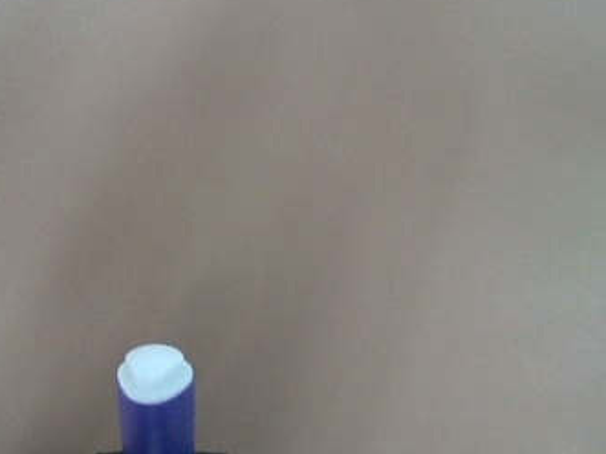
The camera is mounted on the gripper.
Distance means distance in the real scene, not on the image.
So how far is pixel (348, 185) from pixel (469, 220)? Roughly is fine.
3 inches
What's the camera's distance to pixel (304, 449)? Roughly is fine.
13 inches
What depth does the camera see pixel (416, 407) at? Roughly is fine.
15 inches
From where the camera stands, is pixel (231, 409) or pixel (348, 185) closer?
pixel (231, 409)
